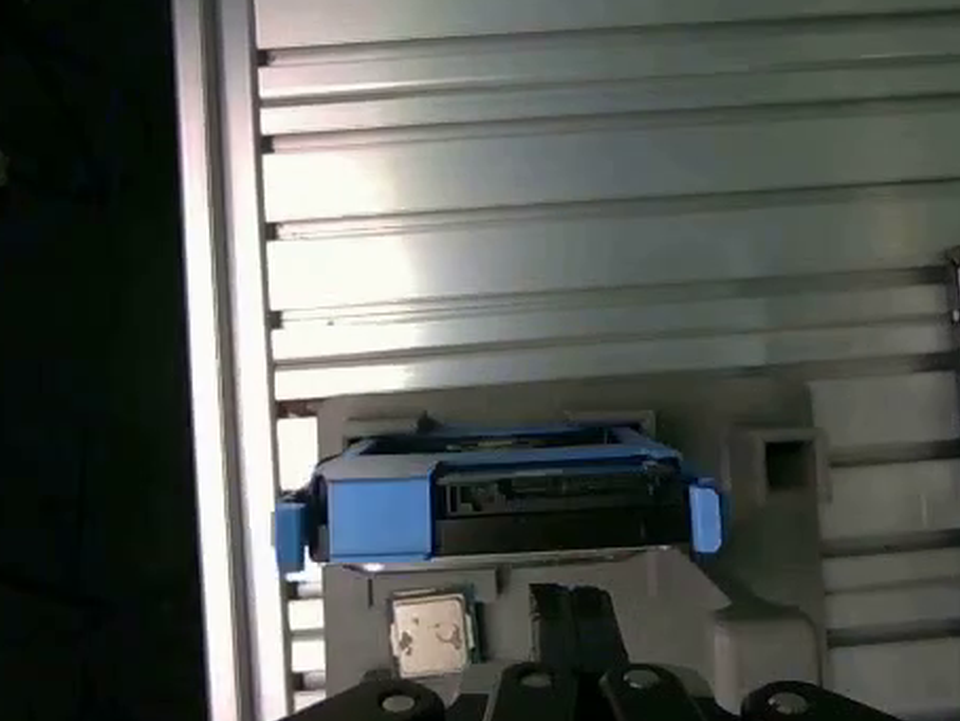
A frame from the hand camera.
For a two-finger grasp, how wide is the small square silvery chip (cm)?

around 3.4 centimeters

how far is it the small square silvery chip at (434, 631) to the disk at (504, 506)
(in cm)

around 15.6 centimeters

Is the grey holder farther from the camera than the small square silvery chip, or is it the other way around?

the small square silvery chip

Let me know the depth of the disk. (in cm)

around 21.6 centimeters

